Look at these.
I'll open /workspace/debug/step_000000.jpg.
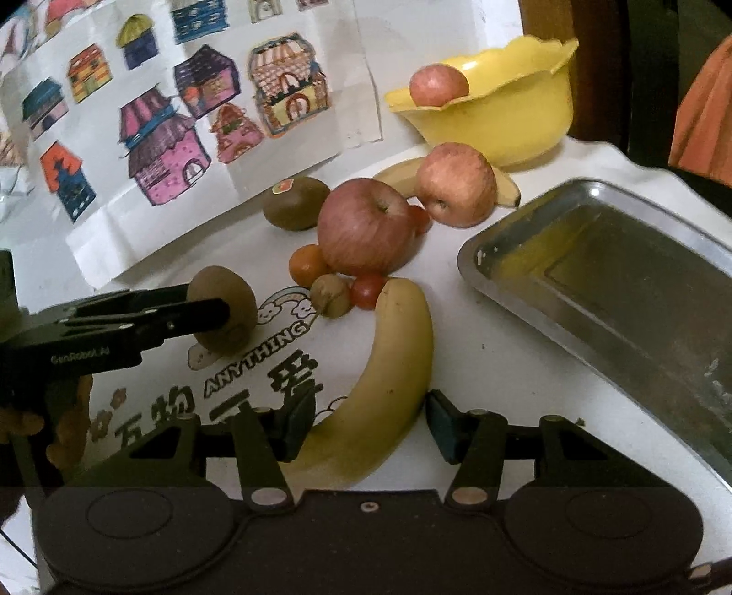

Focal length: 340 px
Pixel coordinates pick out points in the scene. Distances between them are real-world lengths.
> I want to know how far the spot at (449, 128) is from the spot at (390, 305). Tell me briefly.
Looks like 187 mm.
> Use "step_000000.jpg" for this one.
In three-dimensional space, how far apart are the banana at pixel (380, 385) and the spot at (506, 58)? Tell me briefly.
Estimated: 412 mm.
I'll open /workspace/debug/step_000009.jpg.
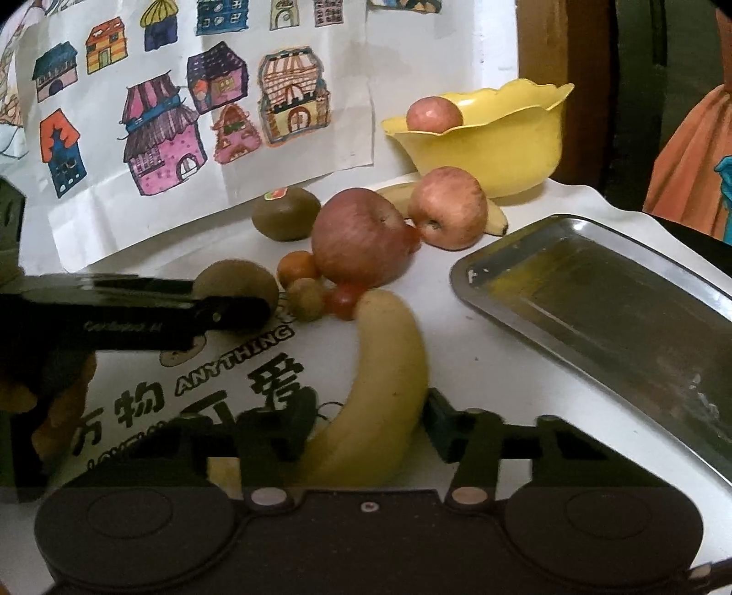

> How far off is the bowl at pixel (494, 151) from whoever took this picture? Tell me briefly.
About 263 mm.
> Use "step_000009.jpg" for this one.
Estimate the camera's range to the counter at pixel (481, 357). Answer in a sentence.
I'd estimate 189 mm.
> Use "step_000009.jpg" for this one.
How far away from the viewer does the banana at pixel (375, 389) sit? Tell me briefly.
Depth: 128 mm.
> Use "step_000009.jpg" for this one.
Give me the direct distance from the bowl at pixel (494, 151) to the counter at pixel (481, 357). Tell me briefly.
Around 190 mm.
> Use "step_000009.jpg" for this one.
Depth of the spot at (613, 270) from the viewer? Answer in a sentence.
It's roughly 236 mm from the lens.
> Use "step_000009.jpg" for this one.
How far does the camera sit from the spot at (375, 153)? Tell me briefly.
391 mm from the camera.
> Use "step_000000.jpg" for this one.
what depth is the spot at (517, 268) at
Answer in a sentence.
The spot at (517, 268) sits about 221 mm away.
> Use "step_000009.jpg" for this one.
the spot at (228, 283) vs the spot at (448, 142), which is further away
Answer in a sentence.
The more distant is the spot at (448, 142).
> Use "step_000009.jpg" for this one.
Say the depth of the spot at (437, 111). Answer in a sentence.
Its depth is about 327 mm.
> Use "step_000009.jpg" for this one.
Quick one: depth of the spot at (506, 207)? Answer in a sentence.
I'd say 337 mm.
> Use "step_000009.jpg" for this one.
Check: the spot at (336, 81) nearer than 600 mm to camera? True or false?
true
